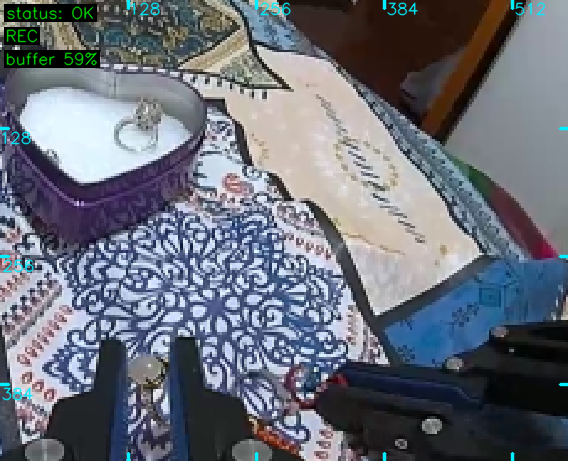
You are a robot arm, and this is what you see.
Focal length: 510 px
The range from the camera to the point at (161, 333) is 18 cm.
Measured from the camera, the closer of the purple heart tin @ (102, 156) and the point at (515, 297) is the purple heart tin @ (102, 156).
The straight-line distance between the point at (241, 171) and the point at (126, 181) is 9 cm.
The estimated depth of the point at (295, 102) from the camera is 38 cm.
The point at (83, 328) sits 19 cm from the camera.
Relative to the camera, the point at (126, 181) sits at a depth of 19 cm.
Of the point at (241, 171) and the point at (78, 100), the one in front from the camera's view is the point at (78, 100).
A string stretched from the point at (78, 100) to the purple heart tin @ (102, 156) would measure 5 cm.
